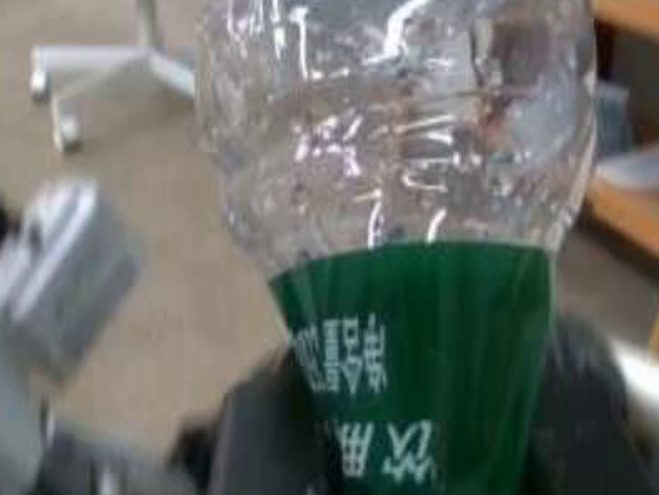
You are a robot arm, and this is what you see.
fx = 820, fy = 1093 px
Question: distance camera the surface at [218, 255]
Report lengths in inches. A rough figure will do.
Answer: 58 inches

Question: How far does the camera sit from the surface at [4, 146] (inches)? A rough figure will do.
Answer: 75 inches

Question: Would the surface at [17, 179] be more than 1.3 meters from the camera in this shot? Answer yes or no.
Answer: yes

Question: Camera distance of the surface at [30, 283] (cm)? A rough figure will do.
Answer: 24 centimeters

